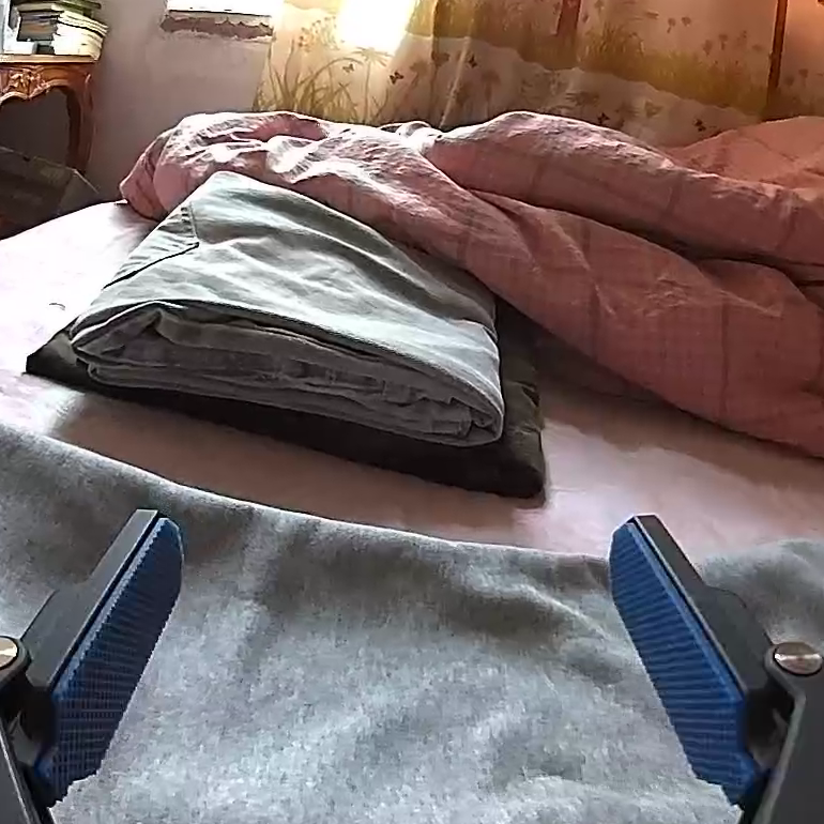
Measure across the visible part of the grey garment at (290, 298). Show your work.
Real size ≈ 26.8 cm
Opposite edges: (118, 270), (494, 333)
Size in pixels = √((494 − 118)² + (333 − 270)²) = 381 px
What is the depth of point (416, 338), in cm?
40.0
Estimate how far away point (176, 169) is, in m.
0.711
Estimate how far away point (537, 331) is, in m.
0.569
